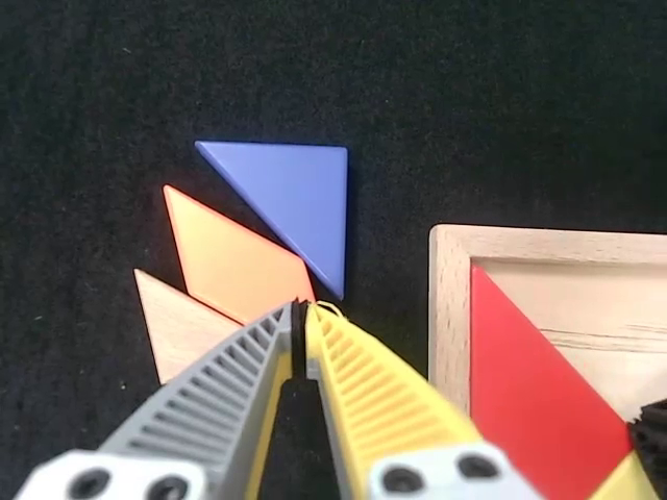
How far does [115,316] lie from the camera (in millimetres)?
144

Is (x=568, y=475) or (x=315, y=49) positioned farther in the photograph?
(x=315, y=49)

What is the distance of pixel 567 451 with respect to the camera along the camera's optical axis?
13.3 cm

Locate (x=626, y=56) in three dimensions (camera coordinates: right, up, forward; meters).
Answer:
(0.108, 0.066, 0.168)

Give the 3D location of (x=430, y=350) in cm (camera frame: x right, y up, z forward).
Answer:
(3.3, -3.2, 14.3)

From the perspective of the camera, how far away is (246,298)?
0.457 feet

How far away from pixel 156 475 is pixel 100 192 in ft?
0.354

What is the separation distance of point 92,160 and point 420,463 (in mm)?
134

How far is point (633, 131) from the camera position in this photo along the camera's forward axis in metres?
0.163

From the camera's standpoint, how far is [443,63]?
16.5 centimetres

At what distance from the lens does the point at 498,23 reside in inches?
6.63

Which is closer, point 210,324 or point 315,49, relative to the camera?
point 210,324

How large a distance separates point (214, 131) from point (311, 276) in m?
0.058

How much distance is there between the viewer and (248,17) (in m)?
0.165

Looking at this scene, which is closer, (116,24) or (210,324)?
(210,324)

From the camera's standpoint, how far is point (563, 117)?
16.3 centimetres

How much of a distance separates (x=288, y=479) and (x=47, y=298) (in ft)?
0.294

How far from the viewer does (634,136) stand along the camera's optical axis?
162 millimetres

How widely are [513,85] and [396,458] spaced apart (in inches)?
5.43

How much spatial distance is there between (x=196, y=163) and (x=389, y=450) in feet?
0.361

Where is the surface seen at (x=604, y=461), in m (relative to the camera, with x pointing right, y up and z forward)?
(0.079, -0.061, 0.133)
